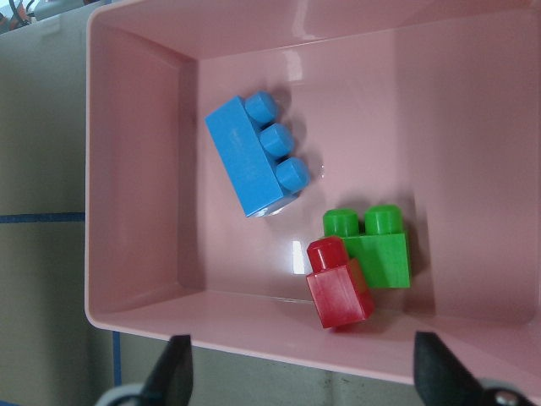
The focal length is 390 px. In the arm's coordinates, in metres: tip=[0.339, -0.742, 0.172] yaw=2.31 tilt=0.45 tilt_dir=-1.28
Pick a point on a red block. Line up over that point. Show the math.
Red block: at (339, 289)
Going straight down, the gripper lands at: (356, 301)
Error right in the picture: about -0.011 m
Error up in the picture: about 0.007 m
Picture right, in the arm's axes = (cos(yaw), sin(yaw)) = (cos(2.31), sin(2.31)) = (-0.674, 0.739)
Picture up, in the arm's axes = (-sin(yaw), cos(yaw)) = (-0.739, -0.674)
Move = error right * picture right + error up * picture up = -0.011 * (-0.674, 0.739) + 0.007 * (-0.739, -0.674) = (0.002, -0.013) m
Goal = tip + move = (0.339, -0.742) + (0.002, -0.013) = (0.341, -0.755) m
Length of the move = sqrt(0.002^2 + (-0.013)^2) = 0.013 m
Lined up to begin with (within 0.02 m)? 0.013 < 0.02, so yes
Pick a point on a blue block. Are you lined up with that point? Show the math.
Blue block: at (252, 145)
Going straight down, the gripper lands at: (356, 301)
Error right in the picture: about -0.083 m
Error up in the picture: about 0.117 m
Picture right, in the arm's axes = (cos(yaw), sin(yaw)) = (cos(2.31), sin(2.31)) = (-0.674, 0.739)
Picture up, in the arm's axes = (-sin(yaw), cos(yaw)) = (-0.739, -0.674)
Move = error right * picture right + error up * picture up = -0.083 * (-0.674, 0.739) + 0.117 * (-0.739, -0.674) = (-0.031, -0.140) m
Goal = tip + move = (0.339, -0.742) + (-0.031, -0.140) = (0.308, -0.882) m
Length of the move = sqrt((-0.031)^2 + (-0.140)^2) = 0.143 m
Lined up (within 0.02 m)? 0.143 >= 0.02, so no
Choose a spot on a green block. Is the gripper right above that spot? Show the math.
Green block: at (380, 249)
Going straight down, the gripper lands at: (356, 301)
Error right in the picture: about 0.013 m
Error up in the picture: about 0.032 m
Picture right, in the arm's axes = (cos(yaw), sin(yaw)) = (cos(2.31), sin(2.31)) = (-0.674, 0.739)
Picture up, in the arm's axes = (-sin(yaw), cos(yaw)) = (-0.739, -0.674)
Move = error right * picture right + error up * picture up = 0.013 * (-0.674, 0.739) + 0.032 * (-0.739, -0.674) = (-0.032, -0.012) m
Goal = tip + move = (0.339, -0.742) + (-0.032, -0.012) = (0.307, -0.754) m
Length of the move = sqrt((-0.032)^2 + (-0.012)^2) = 0.034 m
Lined up (within 0.02 m)? 0.034 >= 0.02, so no
